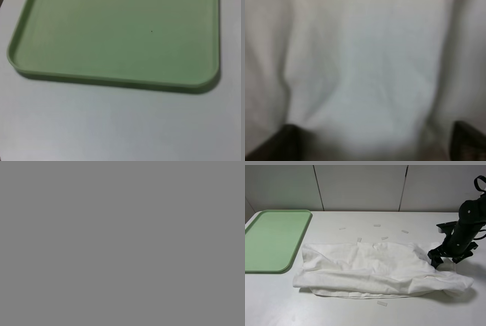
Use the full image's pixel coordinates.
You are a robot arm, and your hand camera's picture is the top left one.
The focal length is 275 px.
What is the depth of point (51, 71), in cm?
34.9
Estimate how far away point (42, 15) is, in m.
0.403
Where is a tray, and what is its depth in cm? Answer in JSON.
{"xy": [121, 15], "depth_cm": 38.8}
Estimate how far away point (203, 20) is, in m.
0.380
